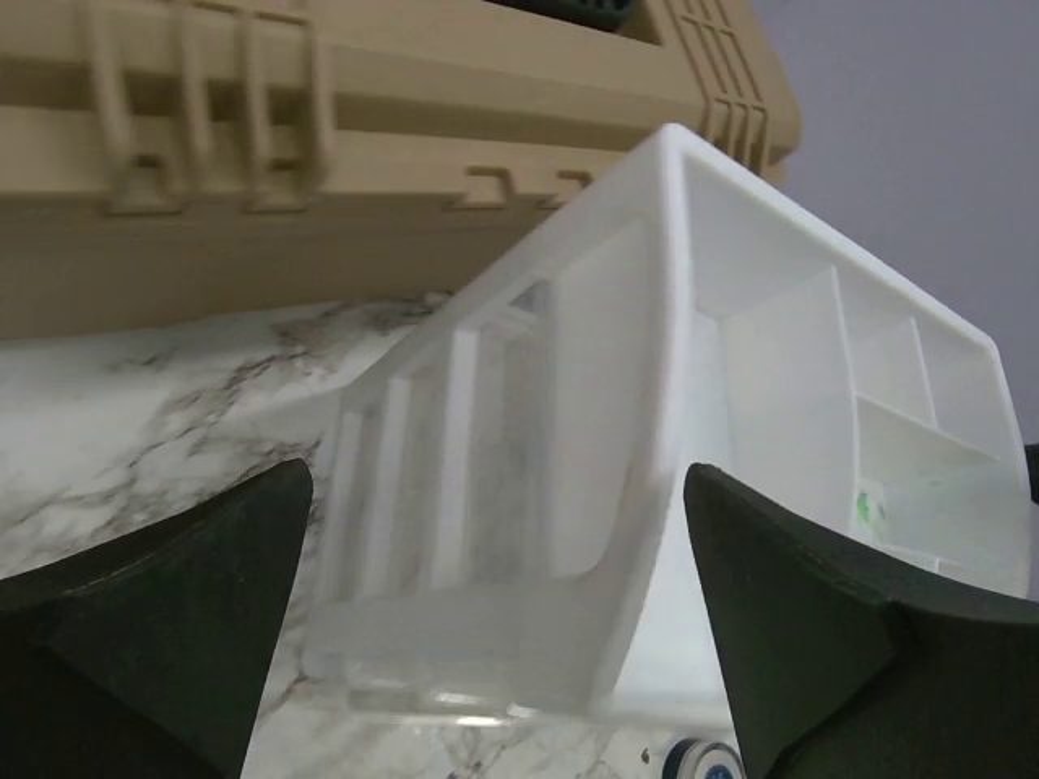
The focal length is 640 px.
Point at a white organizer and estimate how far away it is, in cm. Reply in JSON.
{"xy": [684, 320], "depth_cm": 17.0}
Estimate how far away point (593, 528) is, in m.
0.18
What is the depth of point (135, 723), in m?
0.08
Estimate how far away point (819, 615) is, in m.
0.08
